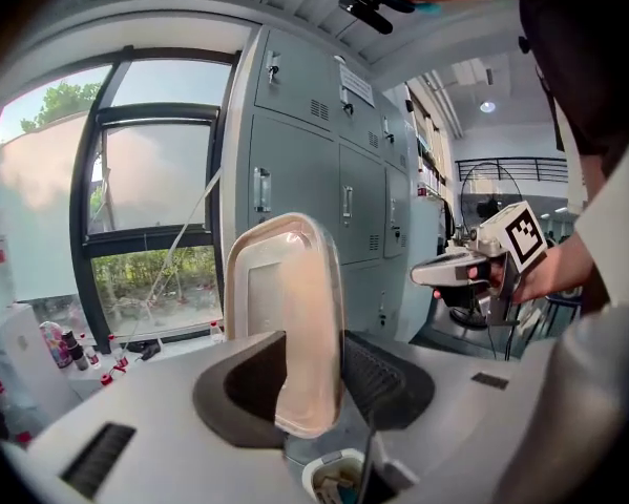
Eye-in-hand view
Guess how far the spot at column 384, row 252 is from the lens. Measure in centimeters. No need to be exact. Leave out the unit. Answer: 71
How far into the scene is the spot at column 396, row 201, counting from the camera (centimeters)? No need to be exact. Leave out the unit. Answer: 73
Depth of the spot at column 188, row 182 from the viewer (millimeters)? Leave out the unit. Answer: 816
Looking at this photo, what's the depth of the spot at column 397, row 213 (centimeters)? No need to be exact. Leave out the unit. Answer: 75
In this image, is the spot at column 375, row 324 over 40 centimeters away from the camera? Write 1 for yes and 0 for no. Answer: 1
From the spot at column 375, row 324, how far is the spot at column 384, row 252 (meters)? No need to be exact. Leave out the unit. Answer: 0.38
